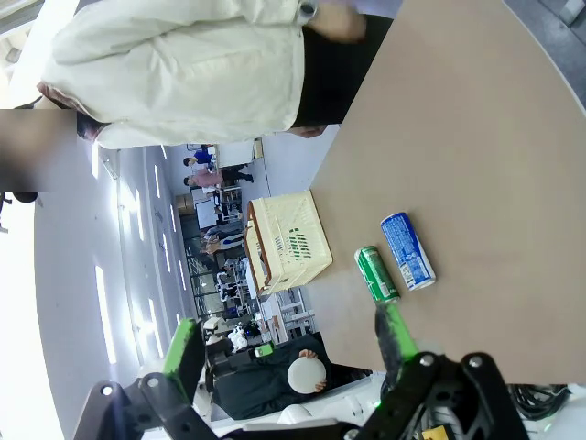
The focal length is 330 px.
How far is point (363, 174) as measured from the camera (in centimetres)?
71.1

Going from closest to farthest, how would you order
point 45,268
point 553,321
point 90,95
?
point 553,321, point 90,95, point 45,268

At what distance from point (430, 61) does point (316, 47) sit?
0.315 meters

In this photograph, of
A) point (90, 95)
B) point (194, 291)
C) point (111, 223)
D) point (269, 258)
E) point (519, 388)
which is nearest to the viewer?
point (519, 388)

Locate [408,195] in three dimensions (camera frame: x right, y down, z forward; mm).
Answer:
(210, -60, 567)

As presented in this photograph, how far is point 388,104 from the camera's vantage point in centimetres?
55.5

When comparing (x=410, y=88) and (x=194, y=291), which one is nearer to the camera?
(x=410, y=88)

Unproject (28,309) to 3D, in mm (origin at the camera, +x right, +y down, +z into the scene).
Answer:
(-1884, 573, 1755)

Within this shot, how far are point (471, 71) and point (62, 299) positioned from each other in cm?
299.1

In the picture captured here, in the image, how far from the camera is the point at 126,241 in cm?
427.2

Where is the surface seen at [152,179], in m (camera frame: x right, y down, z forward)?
(-2.222, -0.787, 4.837)

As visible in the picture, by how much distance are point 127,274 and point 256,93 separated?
4.179 metres

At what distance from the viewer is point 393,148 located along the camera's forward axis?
57.9 cm

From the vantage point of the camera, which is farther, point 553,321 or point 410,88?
point 410,88

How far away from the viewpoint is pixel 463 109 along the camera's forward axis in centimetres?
38.9

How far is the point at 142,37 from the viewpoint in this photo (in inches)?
20.08

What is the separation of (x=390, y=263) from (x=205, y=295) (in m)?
4.519

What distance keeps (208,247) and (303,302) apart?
1.807 m

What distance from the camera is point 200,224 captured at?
4996 millimetres

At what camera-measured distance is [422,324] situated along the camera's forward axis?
59.1cm

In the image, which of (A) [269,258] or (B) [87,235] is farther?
(B) [87,235]

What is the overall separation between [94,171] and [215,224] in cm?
204.3

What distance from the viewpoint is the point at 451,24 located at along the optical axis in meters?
0.354
